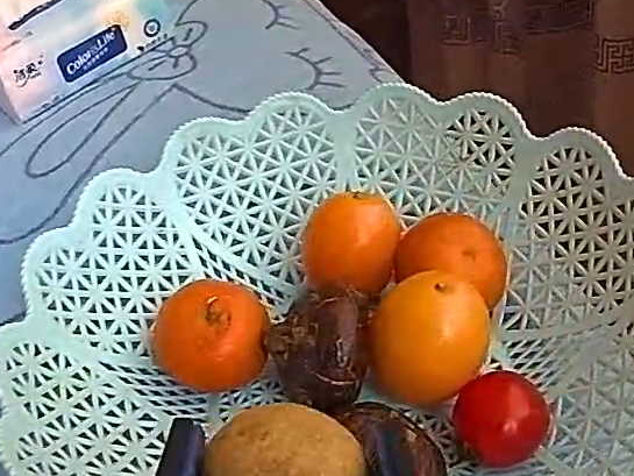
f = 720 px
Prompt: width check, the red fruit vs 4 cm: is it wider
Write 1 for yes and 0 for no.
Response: 0

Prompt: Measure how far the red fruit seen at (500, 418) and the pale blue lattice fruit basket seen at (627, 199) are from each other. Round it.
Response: ~9 cm

